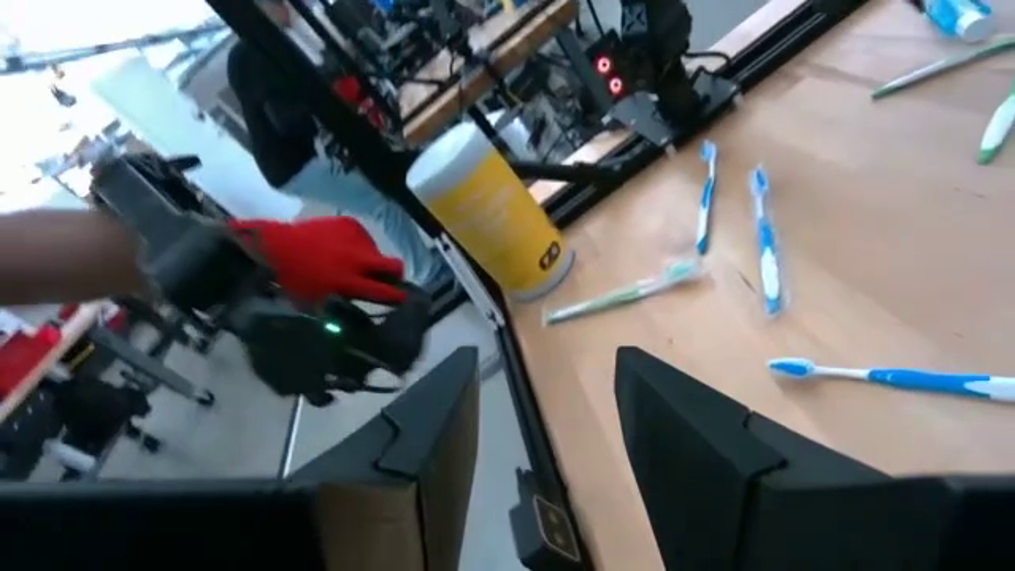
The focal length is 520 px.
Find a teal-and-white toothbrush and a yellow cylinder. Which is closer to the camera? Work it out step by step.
Teal-and-white toothbrush: at (999, 127), depth ≈ 41.3 cm
Yellow cylinder: at (463, 181), depth ≈ 57.1 cm
Compare the depths: 41.3 < 57.1
Answer: teal-and-white toothbrush
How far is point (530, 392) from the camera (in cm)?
55.9
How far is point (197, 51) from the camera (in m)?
5.22
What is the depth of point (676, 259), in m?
0.56
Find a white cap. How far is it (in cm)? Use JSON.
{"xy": [974, 26], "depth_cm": 49.7}
